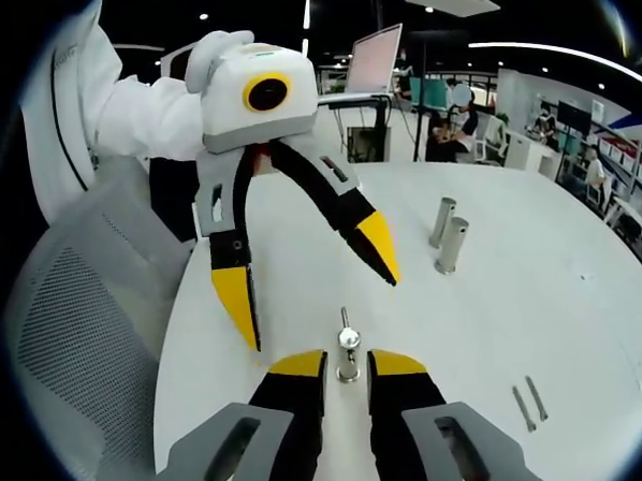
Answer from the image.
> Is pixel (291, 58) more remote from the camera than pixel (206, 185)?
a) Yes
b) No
b
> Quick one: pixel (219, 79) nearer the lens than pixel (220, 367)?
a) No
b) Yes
b
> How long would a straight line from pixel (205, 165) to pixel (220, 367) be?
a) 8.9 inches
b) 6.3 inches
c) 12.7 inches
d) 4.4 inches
b
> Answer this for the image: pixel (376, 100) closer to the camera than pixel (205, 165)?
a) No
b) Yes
a
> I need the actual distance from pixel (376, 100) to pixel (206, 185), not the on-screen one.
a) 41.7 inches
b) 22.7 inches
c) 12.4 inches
b
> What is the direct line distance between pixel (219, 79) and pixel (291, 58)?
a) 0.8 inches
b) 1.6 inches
b
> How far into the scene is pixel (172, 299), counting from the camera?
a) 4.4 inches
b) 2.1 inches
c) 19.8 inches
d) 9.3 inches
d
